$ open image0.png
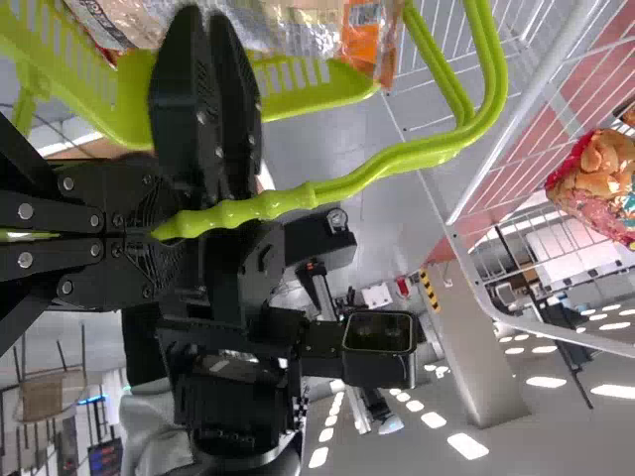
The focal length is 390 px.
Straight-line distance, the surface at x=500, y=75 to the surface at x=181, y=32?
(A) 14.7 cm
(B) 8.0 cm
A
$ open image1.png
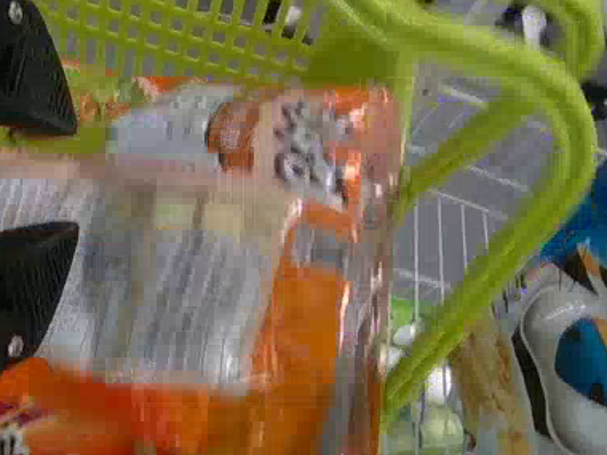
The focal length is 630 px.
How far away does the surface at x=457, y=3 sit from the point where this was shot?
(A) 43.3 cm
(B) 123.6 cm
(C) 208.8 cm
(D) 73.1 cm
C
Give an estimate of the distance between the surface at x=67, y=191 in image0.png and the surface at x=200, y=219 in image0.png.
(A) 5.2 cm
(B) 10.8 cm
A
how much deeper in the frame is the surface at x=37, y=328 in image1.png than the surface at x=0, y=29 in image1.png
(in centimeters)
2.4 cm
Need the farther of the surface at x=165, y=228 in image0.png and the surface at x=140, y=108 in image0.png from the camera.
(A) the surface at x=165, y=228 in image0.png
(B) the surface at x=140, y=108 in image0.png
B
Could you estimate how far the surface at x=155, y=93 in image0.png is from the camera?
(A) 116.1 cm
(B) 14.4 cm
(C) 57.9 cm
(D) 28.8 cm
B
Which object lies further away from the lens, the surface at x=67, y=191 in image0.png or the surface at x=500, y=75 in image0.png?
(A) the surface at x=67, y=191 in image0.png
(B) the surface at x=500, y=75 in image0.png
B
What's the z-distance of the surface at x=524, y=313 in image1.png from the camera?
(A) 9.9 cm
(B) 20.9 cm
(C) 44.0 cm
C
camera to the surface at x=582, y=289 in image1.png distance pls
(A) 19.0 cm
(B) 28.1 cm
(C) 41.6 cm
C
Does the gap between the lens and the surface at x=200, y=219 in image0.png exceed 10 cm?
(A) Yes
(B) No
A
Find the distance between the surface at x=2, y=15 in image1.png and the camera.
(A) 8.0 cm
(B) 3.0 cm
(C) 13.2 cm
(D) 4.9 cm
C
